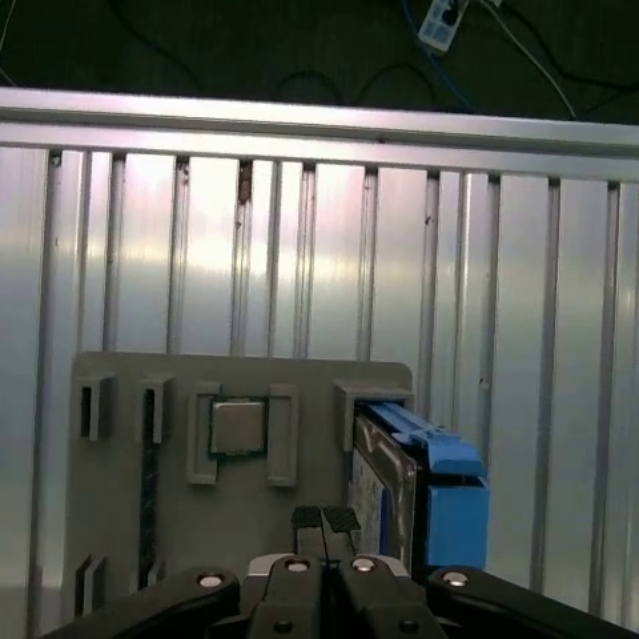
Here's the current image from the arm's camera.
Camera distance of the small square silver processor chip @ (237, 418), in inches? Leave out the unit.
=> 12
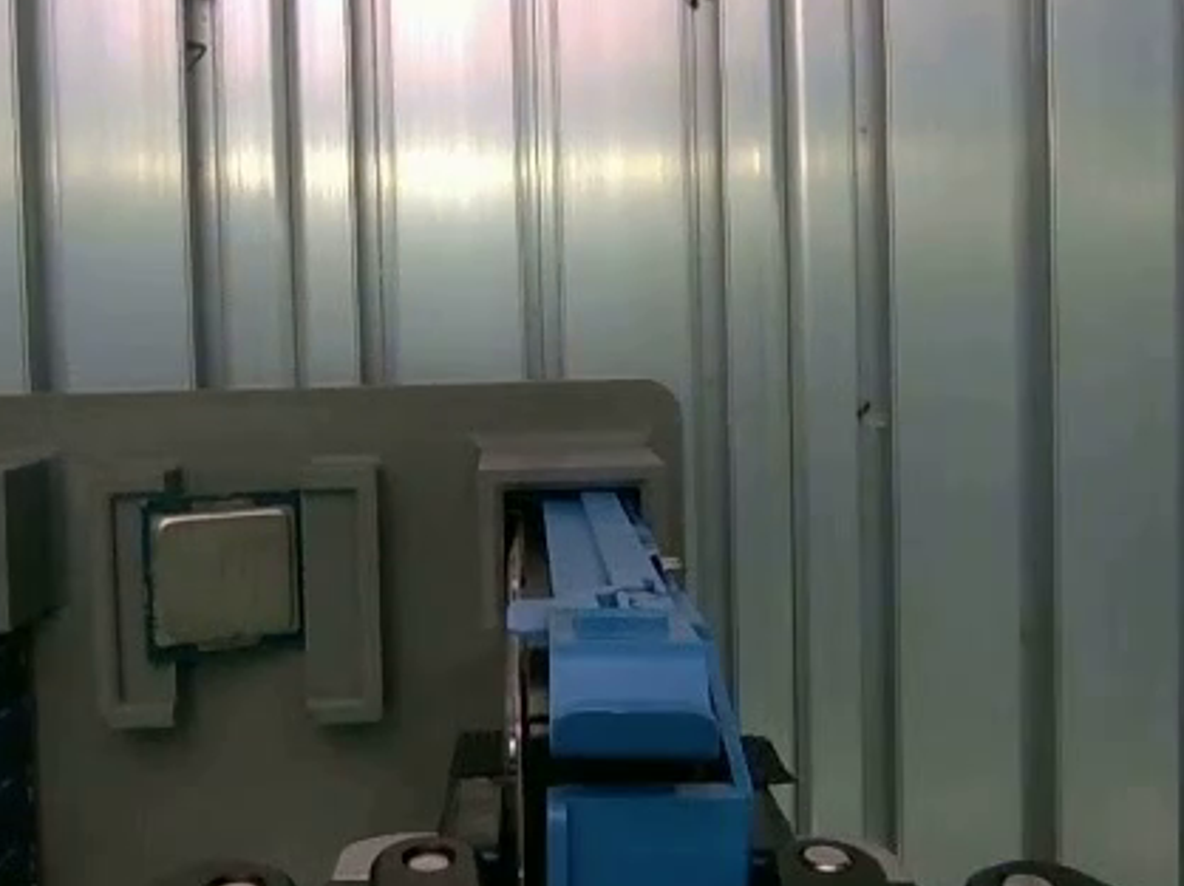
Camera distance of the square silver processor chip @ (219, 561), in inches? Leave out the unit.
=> 10
